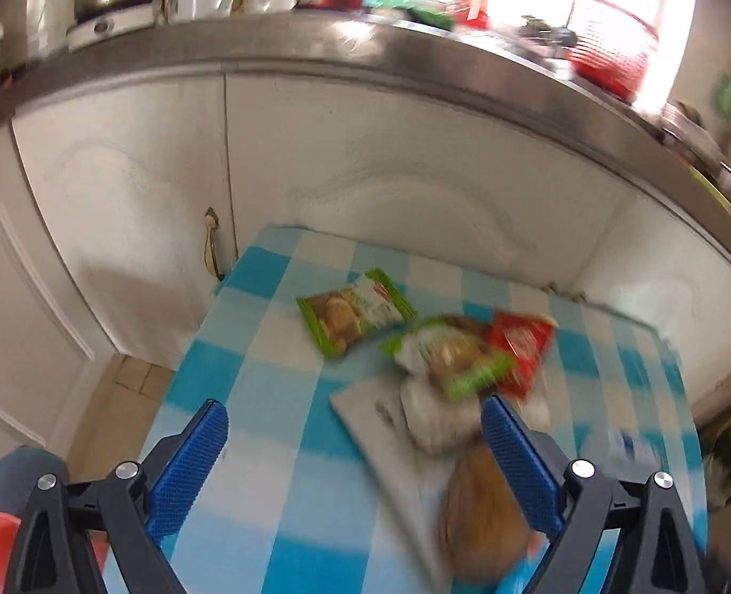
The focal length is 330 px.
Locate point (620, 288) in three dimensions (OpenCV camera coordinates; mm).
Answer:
(332, -14, 330)

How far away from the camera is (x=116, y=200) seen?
0.323m

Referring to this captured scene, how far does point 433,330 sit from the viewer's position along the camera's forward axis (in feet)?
0.730

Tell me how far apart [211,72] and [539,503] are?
0.342 meters

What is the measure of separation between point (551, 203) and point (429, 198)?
0.123 m

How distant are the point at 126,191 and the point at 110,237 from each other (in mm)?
109

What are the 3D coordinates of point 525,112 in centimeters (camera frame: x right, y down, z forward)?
(12.6, -14.5, 20.4)

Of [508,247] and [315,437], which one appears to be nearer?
[315,437]

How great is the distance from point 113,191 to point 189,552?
16.00 inches

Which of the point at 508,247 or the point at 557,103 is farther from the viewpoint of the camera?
the point at 508,247

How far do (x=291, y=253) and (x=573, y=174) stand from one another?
0.281 metres

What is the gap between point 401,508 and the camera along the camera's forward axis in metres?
0.162

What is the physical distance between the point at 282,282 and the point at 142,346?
565 millimetres

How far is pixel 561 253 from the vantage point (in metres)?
0.312

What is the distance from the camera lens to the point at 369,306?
251 millimetres

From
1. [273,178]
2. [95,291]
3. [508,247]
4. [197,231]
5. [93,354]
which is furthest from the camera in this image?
[93,354]

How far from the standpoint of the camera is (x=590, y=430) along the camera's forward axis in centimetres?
22.7

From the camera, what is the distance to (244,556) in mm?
132

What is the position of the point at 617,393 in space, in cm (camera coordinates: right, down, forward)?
(26.9, 9.9, 26.1)

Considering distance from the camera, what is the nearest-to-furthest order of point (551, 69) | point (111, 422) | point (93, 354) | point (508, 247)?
point (551, 69), point (508, 247), point (93, 354), point (111, 422)

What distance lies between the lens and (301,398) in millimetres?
211

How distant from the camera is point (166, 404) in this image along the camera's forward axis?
184 mm

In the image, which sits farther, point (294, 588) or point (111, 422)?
point (111, 422)
